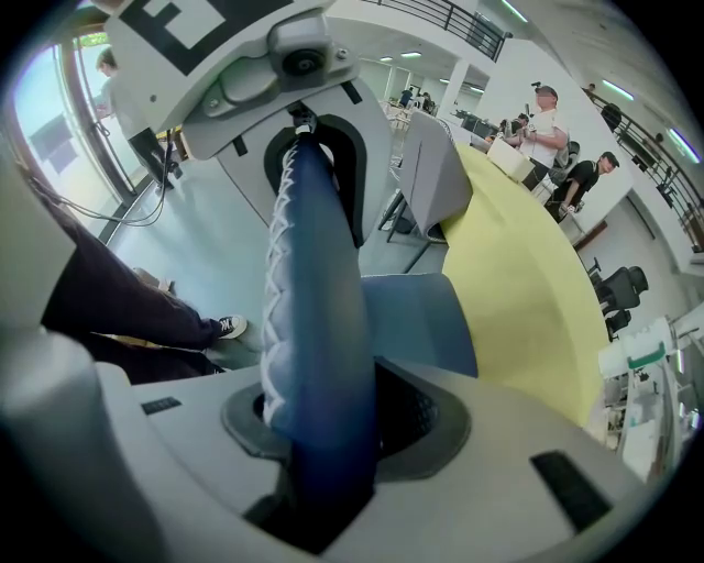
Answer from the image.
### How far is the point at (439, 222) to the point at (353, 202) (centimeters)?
70.4 centimeters

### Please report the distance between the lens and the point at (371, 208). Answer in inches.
4.5 inches

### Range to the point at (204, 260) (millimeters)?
939 millimeters

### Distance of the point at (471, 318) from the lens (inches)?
16.2 inches

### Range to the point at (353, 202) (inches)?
4.4 inches

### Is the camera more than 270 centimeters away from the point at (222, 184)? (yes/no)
No

